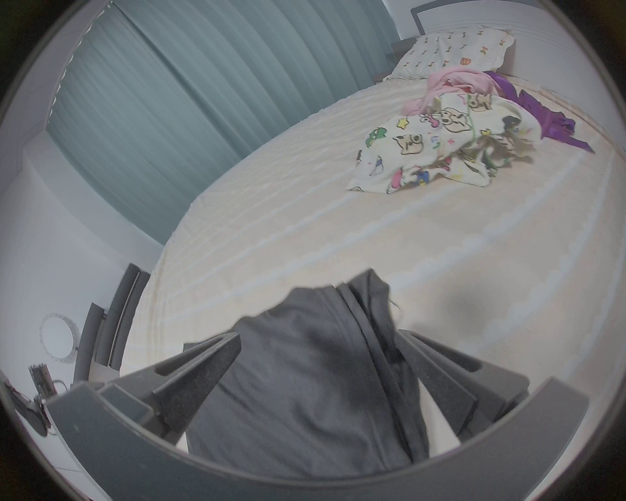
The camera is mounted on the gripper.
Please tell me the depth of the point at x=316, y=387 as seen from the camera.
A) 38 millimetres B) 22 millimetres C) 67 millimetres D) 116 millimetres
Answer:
D
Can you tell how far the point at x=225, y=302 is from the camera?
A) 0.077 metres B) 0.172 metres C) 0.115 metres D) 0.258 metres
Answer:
D
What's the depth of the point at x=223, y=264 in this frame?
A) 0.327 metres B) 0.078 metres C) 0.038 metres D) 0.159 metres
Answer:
A
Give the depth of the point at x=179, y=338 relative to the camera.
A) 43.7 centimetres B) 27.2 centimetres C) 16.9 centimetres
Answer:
B
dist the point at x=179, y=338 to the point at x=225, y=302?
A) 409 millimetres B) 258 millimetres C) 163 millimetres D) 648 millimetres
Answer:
C
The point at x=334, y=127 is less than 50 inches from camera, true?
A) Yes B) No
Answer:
A
